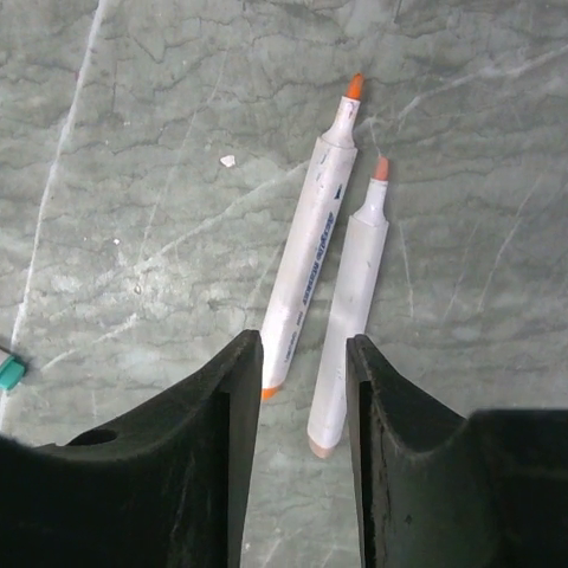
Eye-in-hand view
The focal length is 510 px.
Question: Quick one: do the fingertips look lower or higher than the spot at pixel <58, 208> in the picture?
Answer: Lower.

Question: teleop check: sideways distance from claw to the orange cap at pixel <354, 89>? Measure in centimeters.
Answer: Right 1.4 centimeters.

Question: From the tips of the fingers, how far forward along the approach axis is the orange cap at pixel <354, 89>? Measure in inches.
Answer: 2.2 inches.

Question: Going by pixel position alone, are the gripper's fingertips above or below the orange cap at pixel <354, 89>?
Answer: Below.

